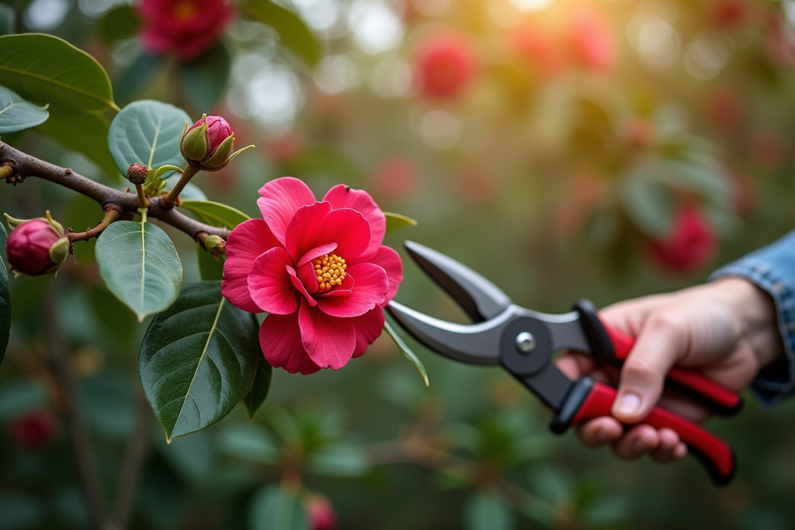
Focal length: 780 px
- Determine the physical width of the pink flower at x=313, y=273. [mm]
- 80 millimeters.
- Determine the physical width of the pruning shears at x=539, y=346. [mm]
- 62 millimeters.
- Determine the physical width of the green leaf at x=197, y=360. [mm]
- 48 millimeters.
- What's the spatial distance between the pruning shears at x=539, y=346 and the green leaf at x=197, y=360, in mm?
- 222 millimeters.
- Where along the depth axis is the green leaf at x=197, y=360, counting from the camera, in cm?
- 32.5 centimeters.
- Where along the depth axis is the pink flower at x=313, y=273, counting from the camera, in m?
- 0.331 meters.
